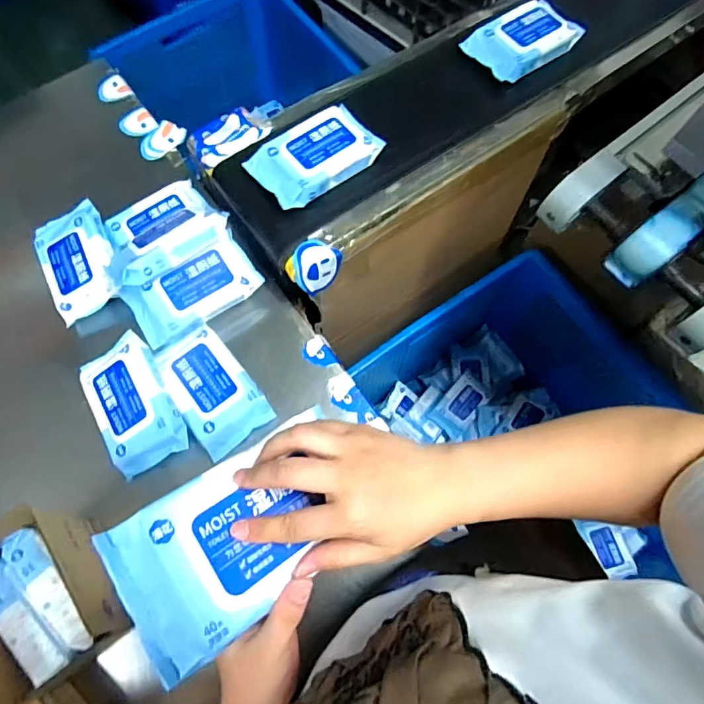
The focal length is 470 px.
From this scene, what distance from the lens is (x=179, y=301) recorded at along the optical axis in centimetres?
66.0

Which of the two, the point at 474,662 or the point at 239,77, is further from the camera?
the point at 239,77

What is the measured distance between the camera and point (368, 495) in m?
0.31

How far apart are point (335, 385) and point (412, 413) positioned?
25.20 inches

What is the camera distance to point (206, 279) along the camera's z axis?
2.204ft

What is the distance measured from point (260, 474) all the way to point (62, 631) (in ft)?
1.20

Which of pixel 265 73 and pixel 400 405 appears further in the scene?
pixel 265 73

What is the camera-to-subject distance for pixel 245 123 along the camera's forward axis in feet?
2.39

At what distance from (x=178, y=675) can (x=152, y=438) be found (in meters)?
0.37

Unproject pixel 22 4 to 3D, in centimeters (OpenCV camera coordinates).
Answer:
(-126.4, -133.0, 173.6)

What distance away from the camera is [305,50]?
4.538 feet

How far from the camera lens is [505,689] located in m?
0.23

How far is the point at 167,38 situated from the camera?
136.2 centimetres

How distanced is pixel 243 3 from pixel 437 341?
43.82 inches

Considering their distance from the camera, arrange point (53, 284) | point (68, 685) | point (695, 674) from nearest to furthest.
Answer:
point (695, 674) < point (68, 685) < point (53, 284)

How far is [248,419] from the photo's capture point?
65.9 cm

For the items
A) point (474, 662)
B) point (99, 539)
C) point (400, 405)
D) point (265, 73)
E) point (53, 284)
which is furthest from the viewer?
point (265, 73)

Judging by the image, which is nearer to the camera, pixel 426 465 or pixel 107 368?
pixel 426 465

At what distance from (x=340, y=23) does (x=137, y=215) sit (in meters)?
1.02

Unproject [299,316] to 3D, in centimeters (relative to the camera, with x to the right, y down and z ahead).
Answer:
(-8.4, -5.7, 73.8)

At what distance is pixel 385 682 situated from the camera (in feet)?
0.83

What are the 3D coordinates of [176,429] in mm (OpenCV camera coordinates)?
(-237, 103, 631)

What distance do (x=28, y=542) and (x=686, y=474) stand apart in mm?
628
